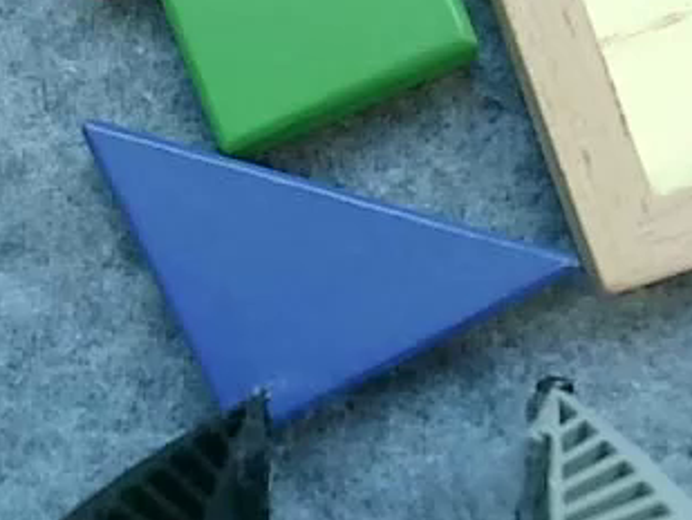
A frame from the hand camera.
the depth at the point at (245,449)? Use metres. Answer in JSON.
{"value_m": 0.109}
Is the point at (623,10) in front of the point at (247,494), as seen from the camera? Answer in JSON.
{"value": false}
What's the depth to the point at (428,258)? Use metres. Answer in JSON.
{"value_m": 0.123}
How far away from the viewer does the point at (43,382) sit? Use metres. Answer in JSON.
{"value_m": 0.134}
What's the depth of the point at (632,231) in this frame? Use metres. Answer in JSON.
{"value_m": 0.122}
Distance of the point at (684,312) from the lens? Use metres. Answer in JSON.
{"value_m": 0.129}
